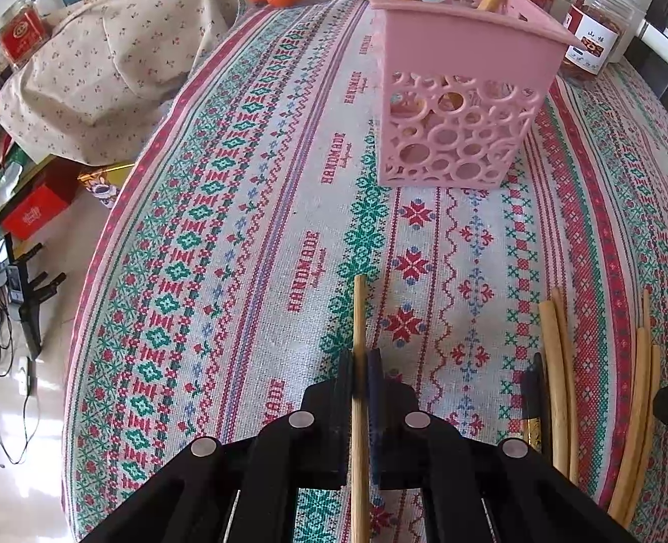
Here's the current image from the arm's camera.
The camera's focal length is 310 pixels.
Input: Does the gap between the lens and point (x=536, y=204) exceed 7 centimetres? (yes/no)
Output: yes
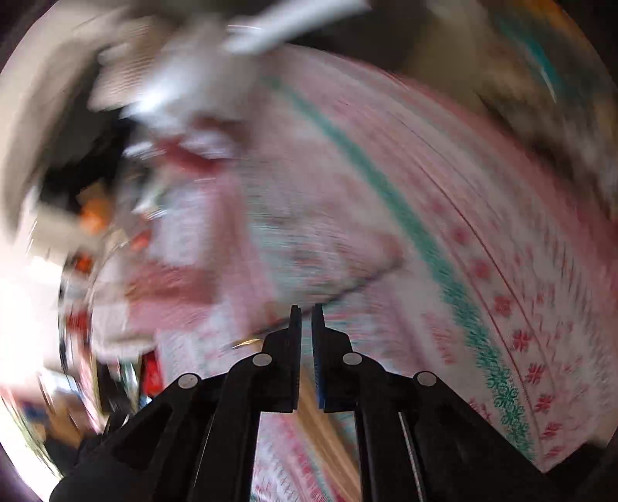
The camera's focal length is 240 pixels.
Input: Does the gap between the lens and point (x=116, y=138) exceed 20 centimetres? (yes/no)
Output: yes
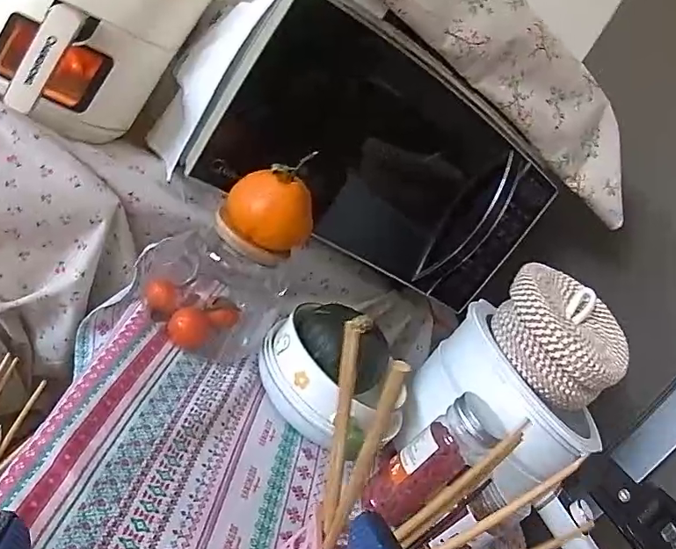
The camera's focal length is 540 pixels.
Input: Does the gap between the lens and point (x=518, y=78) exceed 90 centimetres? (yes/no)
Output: no
